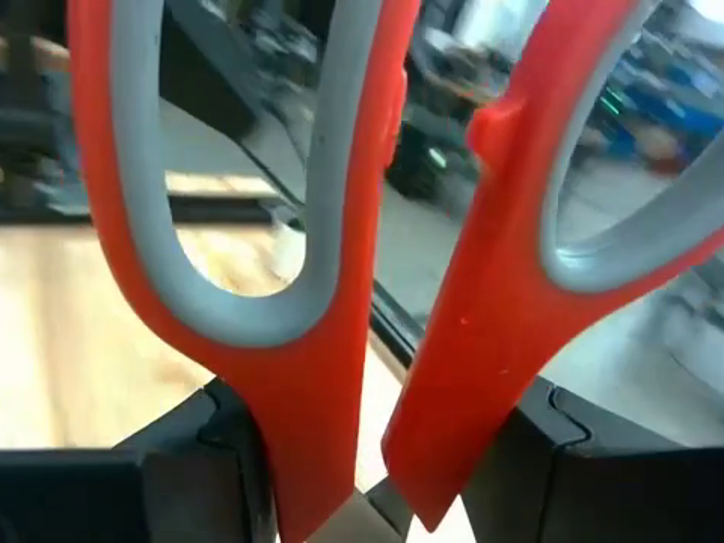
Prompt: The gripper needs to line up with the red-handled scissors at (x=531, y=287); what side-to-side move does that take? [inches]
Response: 0.6 in to the right.

